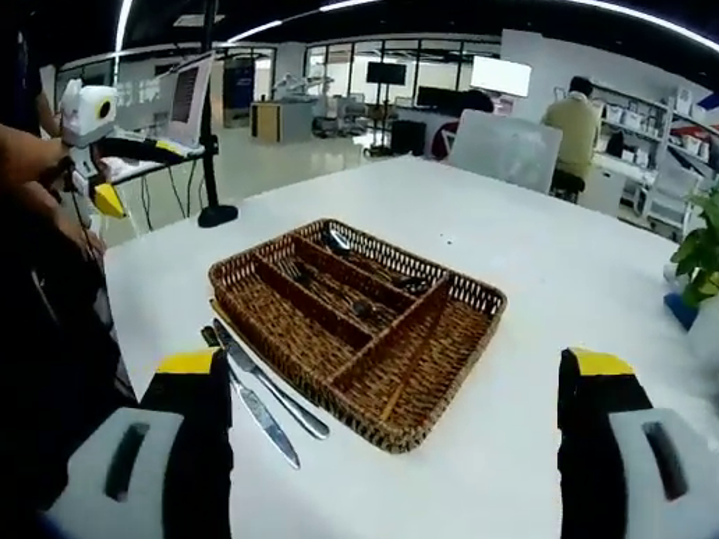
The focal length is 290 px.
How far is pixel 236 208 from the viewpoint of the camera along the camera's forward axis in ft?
2.14

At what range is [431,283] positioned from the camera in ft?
1.42

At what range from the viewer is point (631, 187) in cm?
173.9

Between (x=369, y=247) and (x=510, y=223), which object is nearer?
(x=369, y=247)

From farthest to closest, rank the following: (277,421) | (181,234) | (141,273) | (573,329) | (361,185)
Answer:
(361,185), (181,234), (141,273), (573,329), (277,421)

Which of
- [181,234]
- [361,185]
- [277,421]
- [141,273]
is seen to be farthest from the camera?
[361,185]

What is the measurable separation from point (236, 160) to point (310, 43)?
387.8 centimetres

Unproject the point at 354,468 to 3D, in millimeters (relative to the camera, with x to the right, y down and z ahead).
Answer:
(-10, 190, 233)

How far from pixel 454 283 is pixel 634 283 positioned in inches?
18.06

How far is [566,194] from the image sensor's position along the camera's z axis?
197.3 centimetres

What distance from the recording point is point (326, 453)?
246mm

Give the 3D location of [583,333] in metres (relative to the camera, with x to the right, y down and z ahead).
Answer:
(0.336, 0.113, 0.351)

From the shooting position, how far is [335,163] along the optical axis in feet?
12.77

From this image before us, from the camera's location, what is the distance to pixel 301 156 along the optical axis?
421.2 cm

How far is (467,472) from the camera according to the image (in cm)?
22.0

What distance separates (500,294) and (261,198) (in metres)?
0.64

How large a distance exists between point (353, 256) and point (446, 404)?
316mm

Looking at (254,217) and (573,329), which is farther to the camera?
(254,217)

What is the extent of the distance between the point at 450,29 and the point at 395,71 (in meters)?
2.19

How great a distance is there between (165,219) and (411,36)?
18.319ft

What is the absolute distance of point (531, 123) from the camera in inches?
35.35

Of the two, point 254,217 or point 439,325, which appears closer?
point 439,325

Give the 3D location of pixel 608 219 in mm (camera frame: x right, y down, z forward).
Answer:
(843, -140, 732)
